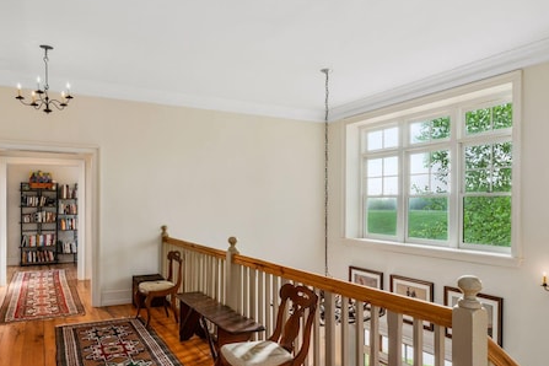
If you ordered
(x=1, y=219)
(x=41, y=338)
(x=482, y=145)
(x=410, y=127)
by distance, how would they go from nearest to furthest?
(x=41, y=338) < (x=482, y=145) < (x=410, y=127) < (x=1, y=219)

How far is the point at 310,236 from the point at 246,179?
1457 mm

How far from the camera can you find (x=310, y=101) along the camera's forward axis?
6018mm

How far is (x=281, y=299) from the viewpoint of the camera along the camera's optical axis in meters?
2.50

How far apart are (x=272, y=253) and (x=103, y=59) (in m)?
3.54

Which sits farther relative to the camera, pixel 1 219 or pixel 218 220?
pixel 1 219

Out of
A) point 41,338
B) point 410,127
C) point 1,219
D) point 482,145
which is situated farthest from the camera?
point 1,219

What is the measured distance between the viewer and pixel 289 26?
3.57 metres

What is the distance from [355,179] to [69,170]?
22.3 ft

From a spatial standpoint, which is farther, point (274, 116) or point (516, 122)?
point (274, 116)

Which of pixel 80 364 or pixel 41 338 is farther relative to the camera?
pixel 41 338

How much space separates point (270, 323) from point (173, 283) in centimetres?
194

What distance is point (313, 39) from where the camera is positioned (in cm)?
387

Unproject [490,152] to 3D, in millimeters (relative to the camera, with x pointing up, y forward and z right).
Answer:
(327, 4694, 2447)

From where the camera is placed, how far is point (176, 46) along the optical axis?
3908 millimetres

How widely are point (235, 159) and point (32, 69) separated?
2.74m

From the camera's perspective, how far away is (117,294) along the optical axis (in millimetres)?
4970

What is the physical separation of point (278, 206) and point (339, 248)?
1.20m

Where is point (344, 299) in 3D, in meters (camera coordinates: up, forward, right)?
(-0.67, 2.27, 0.40)

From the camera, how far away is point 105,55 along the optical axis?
13.5ft

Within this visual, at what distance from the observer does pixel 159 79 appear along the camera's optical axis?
487cm

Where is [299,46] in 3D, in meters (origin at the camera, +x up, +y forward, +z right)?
(1.32, 4.00, 0.23)

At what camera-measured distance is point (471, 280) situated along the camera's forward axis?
1.47m
